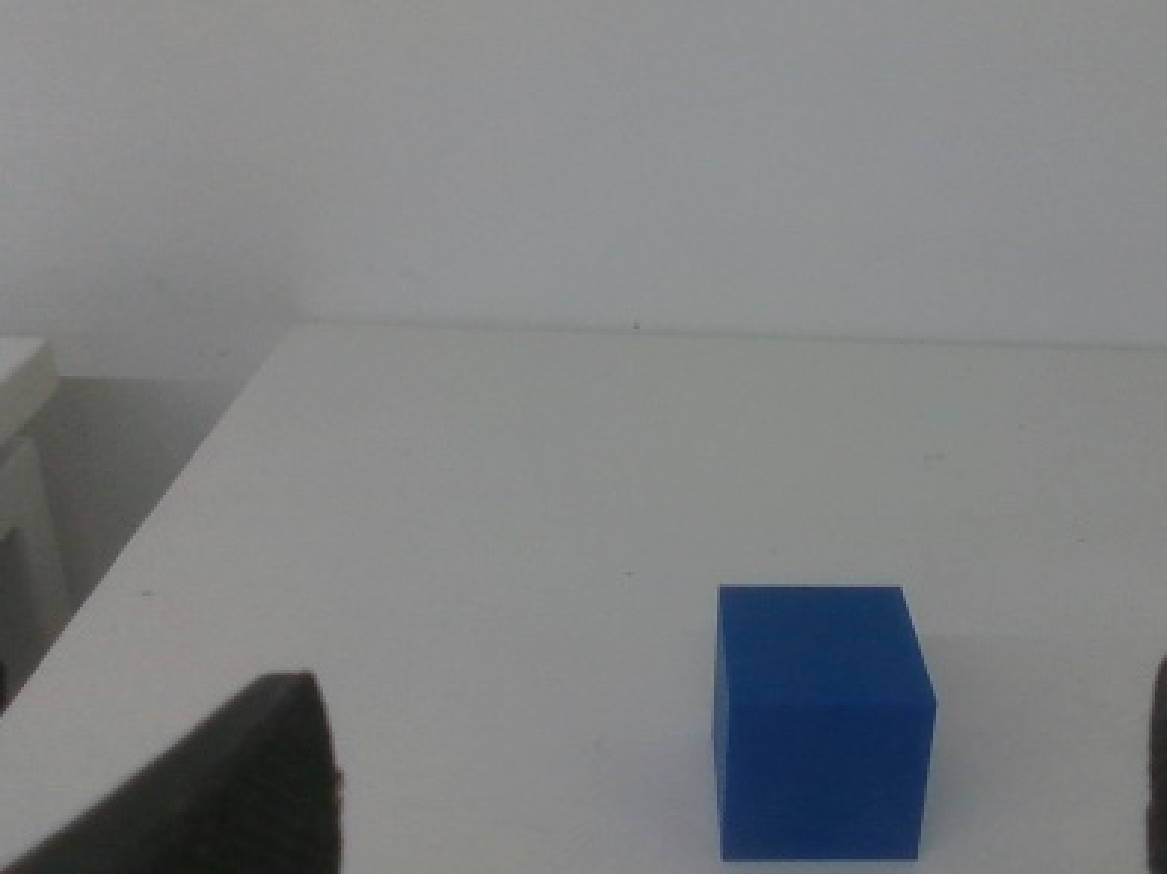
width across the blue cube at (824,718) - 5.2 cm
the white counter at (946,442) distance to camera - 56.0 cm
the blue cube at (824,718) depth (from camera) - 31.9 cm
